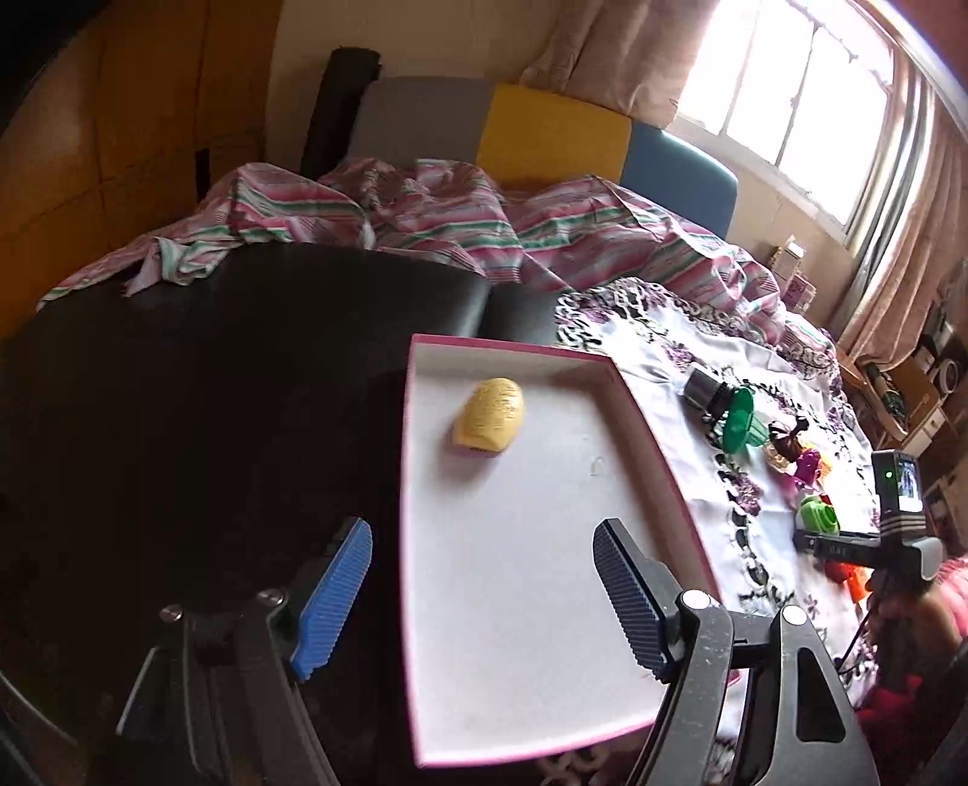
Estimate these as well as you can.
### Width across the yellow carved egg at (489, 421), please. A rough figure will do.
Approx. 4 centimeters

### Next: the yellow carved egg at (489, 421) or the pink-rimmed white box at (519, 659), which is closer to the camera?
The pink-rimmed white box

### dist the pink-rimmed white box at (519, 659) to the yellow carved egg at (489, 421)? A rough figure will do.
Approx. 15 centimeters

